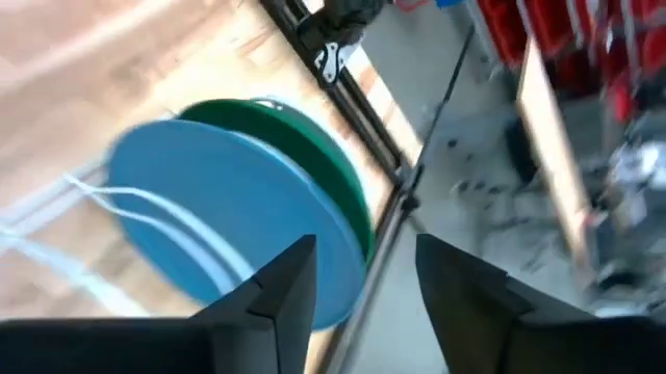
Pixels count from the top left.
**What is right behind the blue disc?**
A green disc

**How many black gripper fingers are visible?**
Two black gripper fingers are visible.

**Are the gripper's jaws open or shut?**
The gripper's jaws are open.

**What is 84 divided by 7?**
84 divided by 7 is 12.

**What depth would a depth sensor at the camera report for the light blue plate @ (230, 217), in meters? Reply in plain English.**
Roughly 0.28 meters.

